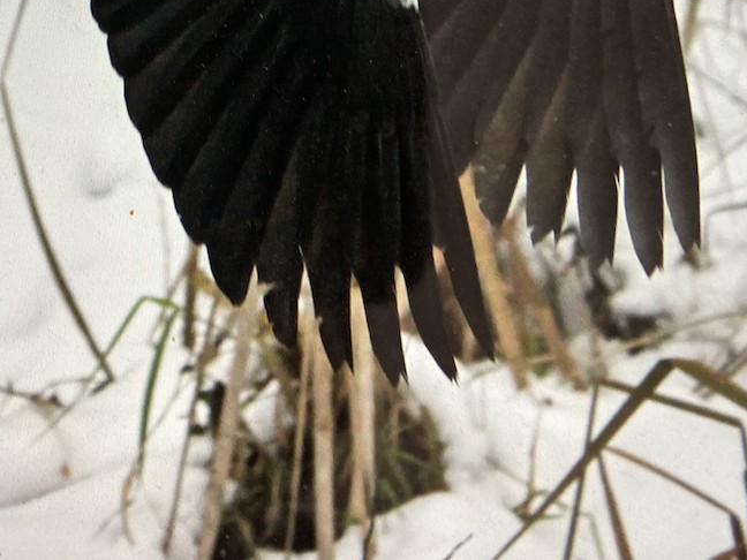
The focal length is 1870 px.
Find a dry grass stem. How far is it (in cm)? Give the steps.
Position in the image: (495, 288)
Edge pixels: (463, 172), (522, 387)
Apparent size = √((522 - 463)² + (387 - 172)²) = 223 px
True size ≈ 19.4 cm
Depth = focal length · true size / apparent size = 1870 · 19.4 / 223 = 162.7 cm
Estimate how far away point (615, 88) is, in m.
1.575
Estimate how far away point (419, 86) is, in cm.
121.4
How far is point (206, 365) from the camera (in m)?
1.588
